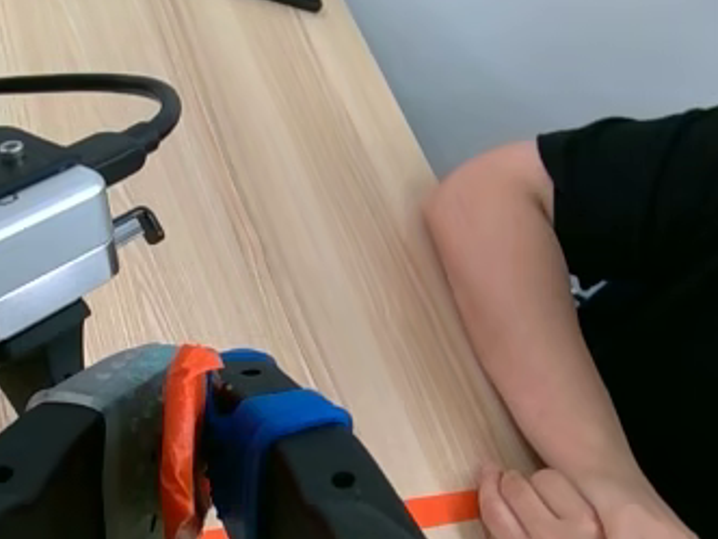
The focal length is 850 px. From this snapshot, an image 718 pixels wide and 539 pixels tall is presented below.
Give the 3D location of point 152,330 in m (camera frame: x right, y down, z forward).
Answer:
(-0.122, 0.036, 0.493)

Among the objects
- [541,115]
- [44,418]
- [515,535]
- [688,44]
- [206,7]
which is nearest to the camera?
[44,418]

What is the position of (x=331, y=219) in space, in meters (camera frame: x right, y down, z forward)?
(-0.021, -0.037, 0.649)

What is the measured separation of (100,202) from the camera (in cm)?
18.2

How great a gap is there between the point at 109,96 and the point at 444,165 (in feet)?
1.602

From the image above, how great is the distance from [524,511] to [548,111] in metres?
0.532

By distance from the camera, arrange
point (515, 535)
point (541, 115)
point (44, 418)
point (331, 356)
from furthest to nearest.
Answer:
point (541, 115), point (331, 356), point (515, 535), point (44, 418)

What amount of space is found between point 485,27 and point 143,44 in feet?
1.287

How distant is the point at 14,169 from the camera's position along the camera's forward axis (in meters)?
0.179

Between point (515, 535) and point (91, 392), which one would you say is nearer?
point (91, 392)

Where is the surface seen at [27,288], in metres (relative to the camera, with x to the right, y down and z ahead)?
(-0.070, 0.004, 0.174)

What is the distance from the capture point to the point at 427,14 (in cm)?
92.1

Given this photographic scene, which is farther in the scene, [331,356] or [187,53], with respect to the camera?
[187,53]

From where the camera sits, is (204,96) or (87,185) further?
(204,96)

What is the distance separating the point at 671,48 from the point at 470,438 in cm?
47.8

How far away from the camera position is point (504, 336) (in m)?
0.614

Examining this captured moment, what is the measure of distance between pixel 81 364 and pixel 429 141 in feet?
2.567

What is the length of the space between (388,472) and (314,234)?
0.191m

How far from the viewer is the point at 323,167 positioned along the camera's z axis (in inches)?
26.98

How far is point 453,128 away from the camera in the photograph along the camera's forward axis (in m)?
0.978

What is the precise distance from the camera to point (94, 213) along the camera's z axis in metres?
0.181

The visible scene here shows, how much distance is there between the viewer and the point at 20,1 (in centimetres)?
61.0

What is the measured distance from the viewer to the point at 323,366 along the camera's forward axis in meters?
0.551
